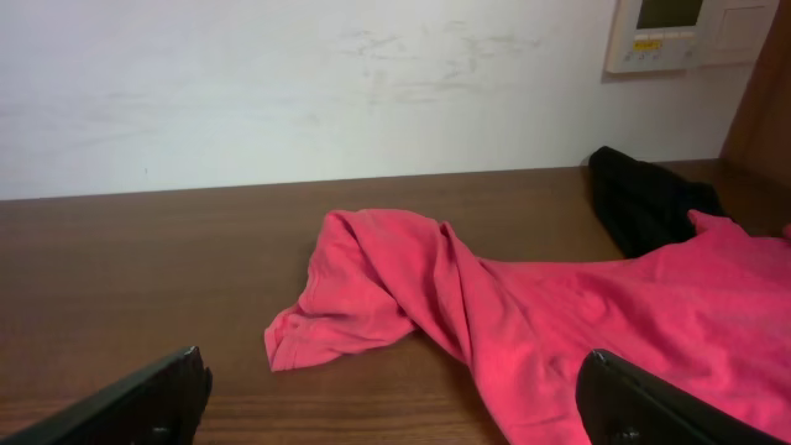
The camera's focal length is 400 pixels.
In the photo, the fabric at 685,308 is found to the right of the gripper.
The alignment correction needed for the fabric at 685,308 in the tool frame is 22.2 centimeters right and 11.5 centimeters down.
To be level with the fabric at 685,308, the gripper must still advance 17.8 centimeters.
